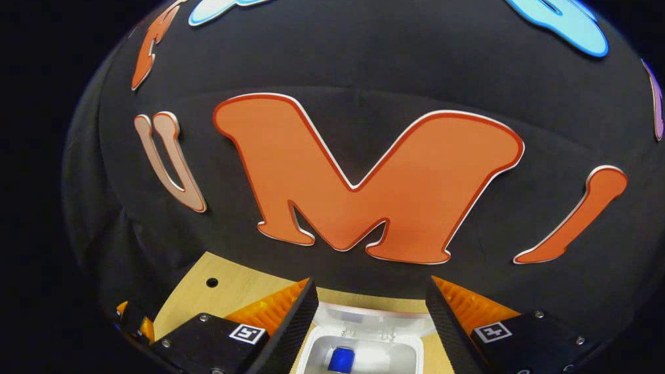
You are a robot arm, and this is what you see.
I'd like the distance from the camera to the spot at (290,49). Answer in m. 0.156 m
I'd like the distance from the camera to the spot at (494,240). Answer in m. 0.245 m
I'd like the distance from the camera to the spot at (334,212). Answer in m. 0.276 m
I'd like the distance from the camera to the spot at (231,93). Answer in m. 0.200 m
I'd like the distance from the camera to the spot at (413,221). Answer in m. 0.251 m
